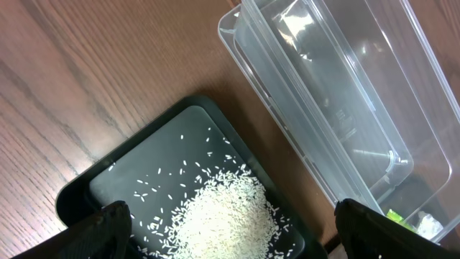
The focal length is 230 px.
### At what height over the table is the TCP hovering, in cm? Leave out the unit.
19.7

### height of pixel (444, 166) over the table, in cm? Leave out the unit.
0.0

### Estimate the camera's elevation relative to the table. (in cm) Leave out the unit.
28.9

